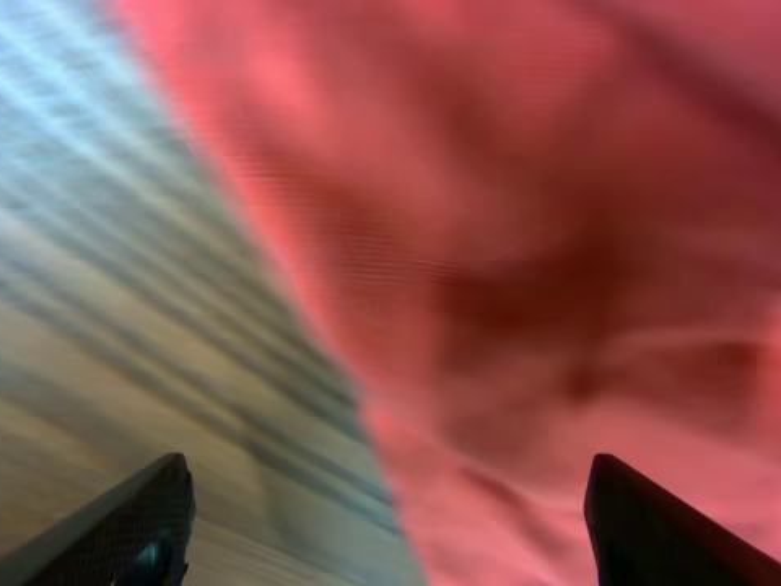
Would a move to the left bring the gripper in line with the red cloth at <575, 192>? No.
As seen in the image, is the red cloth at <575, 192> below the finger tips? No.
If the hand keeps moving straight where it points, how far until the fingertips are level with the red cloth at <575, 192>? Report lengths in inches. Roughly 0.5 inches.
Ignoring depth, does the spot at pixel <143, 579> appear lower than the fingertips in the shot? Yes.
